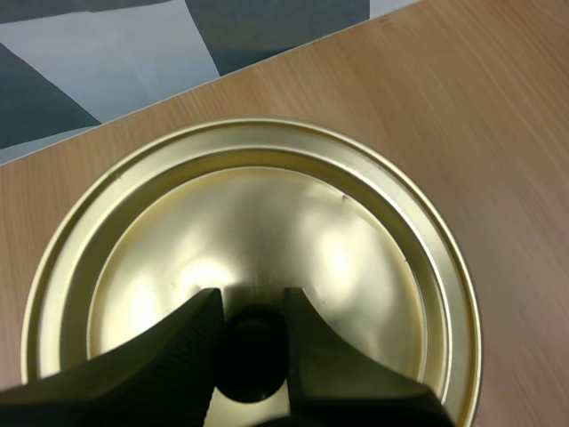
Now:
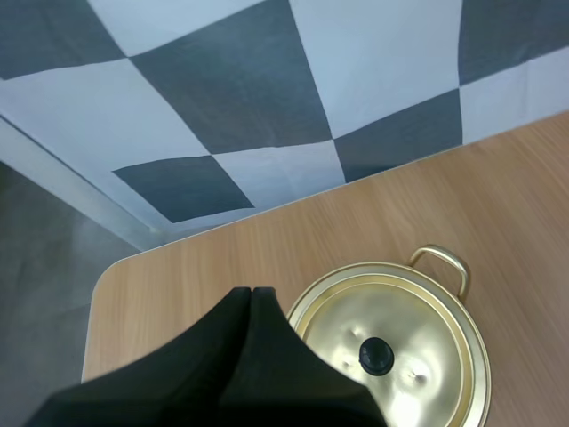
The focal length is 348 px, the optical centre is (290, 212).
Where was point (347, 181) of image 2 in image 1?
[220, 73]
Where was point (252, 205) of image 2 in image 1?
[96, 123]
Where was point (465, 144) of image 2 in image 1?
[372, 18]
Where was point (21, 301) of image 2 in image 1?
out of view
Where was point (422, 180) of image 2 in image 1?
[320, 67]
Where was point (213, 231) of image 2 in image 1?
[25, 159]
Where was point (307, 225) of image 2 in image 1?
hidden
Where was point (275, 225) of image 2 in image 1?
[118, 142]
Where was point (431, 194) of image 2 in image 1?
[331, 85]
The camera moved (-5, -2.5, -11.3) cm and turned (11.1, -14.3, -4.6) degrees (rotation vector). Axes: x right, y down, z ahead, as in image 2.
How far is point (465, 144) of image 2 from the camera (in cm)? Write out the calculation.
Match in image 1: (372, 18)
Lens distortion: small
Corrected for the turn = (372, 18) rotated by (-11.1, 14.3, 4.6) degrees = (473, 95)
Disparity in y = 95 - 144 = -49 px
Pixels from centre = 95 - 212 = -117 px
Depth = (focal length * move down - pixels from centre * move ahead) / disparity = (348 * (-2.5) - (-117) * (-11.3)) / (-49) = (-870 - 1322.1) / (-49) = -2192.1 / (-49) = 44.7 cm
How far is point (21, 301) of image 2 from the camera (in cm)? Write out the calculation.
Match in image 1: out of view, so can't triangulate
Depth by eye ≈ 159.5 cm
